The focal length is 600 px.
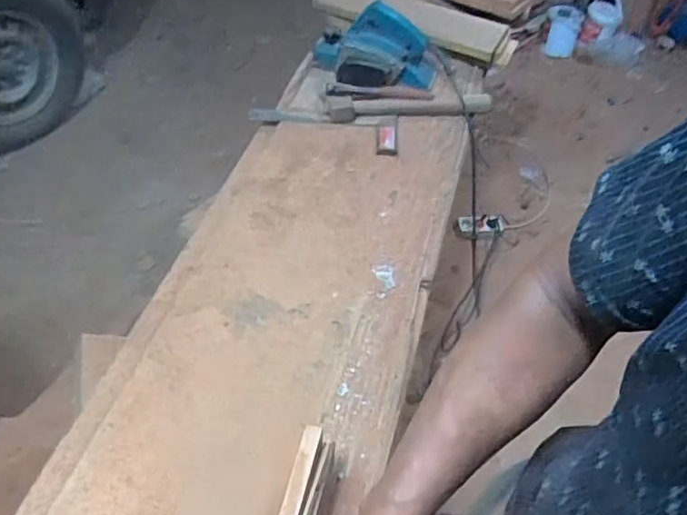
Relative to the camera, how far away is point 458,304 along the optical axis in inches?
75.48

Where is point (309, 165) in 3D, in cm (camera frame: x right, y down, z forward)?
(-6.4, -17.6, 117.1)

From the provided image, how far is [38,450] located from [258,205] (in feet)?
2.110

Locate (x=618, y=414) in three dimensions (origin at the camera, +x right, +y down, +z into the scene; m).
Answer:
(0.166, 0.095, 0.352)

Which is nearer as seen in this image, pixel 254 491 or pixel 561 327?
pixel 561 327

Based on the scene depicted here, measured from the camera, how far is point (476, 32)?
144.6 cm

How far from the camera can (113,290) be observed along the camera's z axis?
6.724ft

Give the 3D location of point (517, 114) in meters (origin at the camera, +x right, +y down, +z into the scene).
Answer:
(0.803, -0.655, 2.748)

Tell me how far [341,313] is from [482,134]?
5.698 ft

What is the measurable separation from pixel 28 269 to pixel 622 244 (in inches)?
79.05

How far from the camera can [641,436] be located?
0.994 feet

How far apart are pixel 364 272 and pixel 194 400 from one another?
1.120 feet

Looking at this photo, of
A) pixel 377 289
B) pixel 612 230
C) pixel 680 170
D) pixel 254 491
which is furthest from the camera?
pixel 377 289

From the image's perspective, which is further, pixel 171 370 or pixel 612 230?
pixel 171 370

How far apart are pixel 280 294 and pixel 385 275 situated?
178 millimetres

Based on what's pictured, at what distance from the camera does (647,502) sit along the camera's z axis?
10.94 inches

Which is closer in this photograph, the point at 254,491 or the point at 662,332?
the point at 662,332

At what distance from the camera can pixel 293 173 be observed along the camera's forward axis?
3.774 feet

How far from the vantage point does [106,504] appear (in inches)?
29.21

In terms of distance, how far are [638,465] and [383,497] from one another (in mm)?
205

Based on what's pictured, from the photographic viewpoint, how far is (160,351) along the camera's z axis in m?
0.869

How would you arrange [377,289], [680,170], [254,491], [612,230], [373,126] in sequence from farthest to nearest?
[373,126] > [377,289] > [254,491] > [612,230] > [680,170]

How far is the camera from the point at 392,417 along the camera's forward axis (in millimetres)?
835
